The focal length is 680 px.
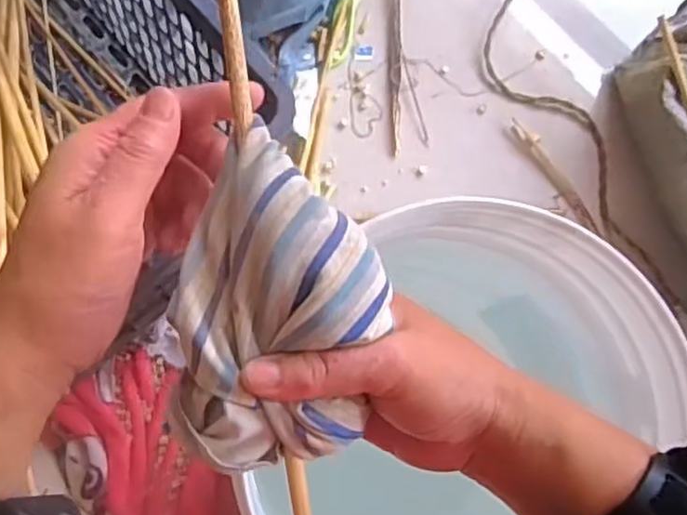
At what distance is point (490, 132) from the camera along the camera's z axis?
2.829 feet

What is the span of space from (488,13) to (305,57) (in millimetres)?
236

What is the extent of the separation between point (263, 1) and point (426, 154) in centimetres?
26.0

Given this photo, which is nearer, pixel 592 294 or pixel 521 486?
pixel 521 486

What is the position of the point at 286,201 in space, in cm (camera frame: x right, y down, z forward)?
(-2.2, -2.0, 25.3)

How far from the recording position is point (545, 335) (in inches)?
23.48

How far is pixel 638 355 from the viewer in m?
0.487

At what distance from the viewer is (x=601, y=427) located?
282 mm

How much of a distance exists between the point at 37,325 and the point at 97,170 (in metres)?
0.064

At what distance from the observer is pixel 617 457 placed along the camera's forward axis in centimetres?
27.8

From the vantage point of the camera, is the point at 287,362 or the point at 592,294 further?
the point at 592,294

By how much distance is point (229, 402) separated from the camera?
258mm

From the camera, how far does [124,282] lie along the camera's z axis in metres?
0.257

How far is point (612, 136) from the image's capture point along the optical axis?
0.878m

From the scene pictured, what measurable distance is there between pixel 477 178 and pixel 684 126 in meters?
0.220

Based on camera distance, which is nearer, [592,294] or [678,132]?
[592,294]

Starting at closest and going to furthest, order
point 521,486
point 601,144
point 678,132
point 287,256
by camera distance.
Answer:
point 287,256
point 521,486
point 678,132
point 601,144

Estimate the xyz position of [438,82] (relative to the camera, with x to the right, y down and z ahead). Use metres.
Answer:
(0.111, -0.210, 0.872)

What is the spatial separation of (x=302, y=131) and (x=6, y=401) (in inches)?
24.12

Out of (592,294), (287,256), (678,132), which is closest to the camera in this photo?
(287,256)

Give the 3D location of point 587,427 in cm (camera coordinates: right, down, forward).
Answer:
(9.8, 7.0, 28.0)

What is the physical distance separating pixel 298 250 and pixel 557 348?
0.401m

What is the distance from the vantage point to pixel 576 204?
857 mm
